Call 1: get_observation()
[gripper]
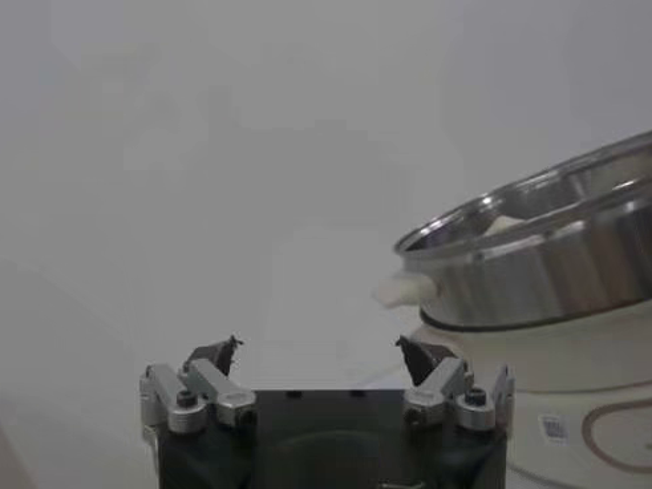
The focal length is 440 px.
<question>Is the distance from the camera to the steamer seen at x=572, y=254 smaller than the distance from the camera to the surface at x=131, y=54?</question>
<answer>Yes</answer>
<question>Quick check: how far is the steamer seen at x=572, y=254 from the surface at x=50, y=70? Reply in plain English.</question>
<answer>Estimated: 0.751 m.</answer>
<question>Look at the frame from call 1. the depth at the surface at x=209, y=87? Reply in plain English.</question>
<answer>Close to 0.683 m.</answer>
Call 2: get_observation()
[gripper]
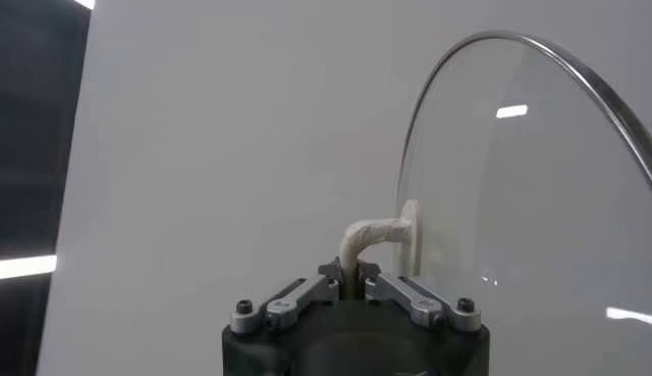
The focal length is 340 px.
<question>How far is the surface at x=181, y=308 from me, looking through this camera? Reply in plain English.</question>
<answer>I'd estimate 0.712 m.</answer>
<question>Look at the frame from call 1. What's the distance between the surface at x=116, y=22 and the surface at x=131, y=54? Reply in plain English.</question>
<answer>~0.053 m</answer>
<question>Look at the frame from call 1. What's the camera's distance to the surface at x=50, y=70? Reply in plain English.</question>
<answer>Maybe 0.656 m.</answer>
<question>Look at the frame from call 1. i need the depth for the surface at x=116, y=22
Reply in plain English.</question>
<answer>The depth is 0.660 m.</answer>
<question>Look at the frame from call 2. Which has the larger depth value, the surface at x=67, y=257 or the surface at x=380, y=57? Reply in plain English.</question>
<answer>the surface at x=67, y=257</answer>
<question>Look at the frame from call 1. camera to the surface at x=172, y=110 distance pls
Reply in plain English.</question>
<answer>0.680 m or so.</answer>
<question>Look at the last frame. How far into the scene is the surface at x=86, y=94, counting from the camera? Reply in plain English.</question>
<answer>Roughly 0.857 m.</answer>
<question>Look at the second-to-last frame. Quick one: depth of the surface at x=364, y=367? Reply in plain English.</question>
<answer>The depth is 0.747 m.</answer>
